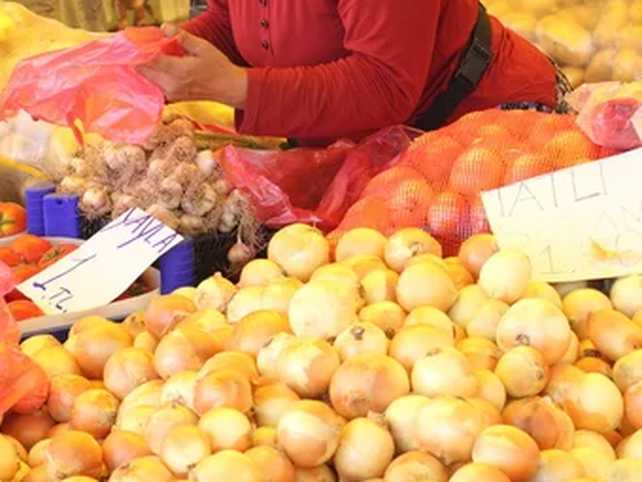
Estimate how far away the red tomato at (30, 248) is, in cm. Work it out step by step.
Endpoints: (9, 248), (51, 248)
Real size ≈ 6.9 cm
Size in pixels = 51 − 9 = 42 px
Focal length ≈ 1500 px
Depth = focal length × real size / size in pixels = 1500 × 6.9 / 42 = 246.4 cm
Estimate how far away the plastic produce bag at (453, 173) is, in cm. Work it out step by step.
Endpoints: (336, 234), (603, 154)
Real size ≈ 40.1 cm
Size in pixels = √((603 − 336)² + (234 − 154)²) = 279 px
Depth = focal length × real size / size in pixels = 1500 × 40.1 / 279 = 215.6 cm
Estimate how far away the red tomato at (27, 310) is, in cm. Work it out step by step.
Endpoints: (10, 310), (40, 310)
Real size ≈ 4.4 cm
Size in pixels = 40 − 10 = 30 px
Depth = focal length × real size / size in pixels = 1500 × 4.4 / 30 = 220.0 cm
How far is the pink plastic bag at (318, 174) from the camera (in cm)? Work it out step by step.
Endpoints: (219, 158), (416, 136)
Real size ≈ 33.1 cm
Size in pixels = √((416 − 219)² + (158 − 136)²) = 198 px
Depth = focal length × real size / size in pixels = 1500 × 33.1 / 198 = 250.8 cm
